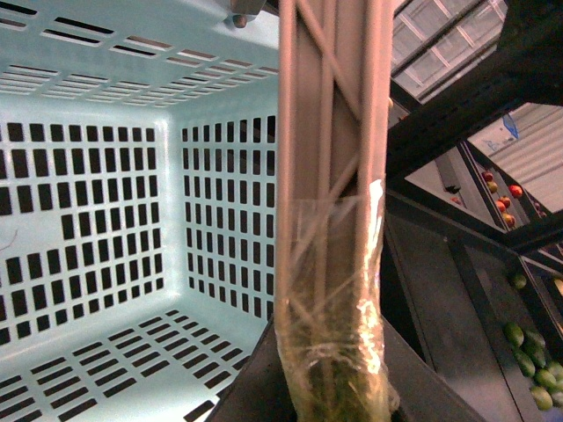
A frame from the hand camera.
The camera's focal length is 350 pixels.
**Question:** closer one? point (169,231) / point (254,223)
Use a full sentence.
**Answer:** Between point (254,223) and point (169,231), the nearer to the camera turns out to be point (254,223).

**Question:** Which lies at the greater depth: point (121,186) or point (46,221)? Use a full sentence.
**Answer:** Comparing how far point (121,186) and point (46,221) are from the camera, the farther is point (121,186).

**Question:** What's the range from the camera to point (224,322) (centimeters)? Use a full sentence.
**Answer:** Relative to the camera, point (224,322) sits at a depth of 33.4 cm.

**Question:** For this image, determine the depth of point (65,358). Use centimeters. Use a full sentence.
**Answer:** From the look of it, point (65,358) is 28.7 cm from the camera.

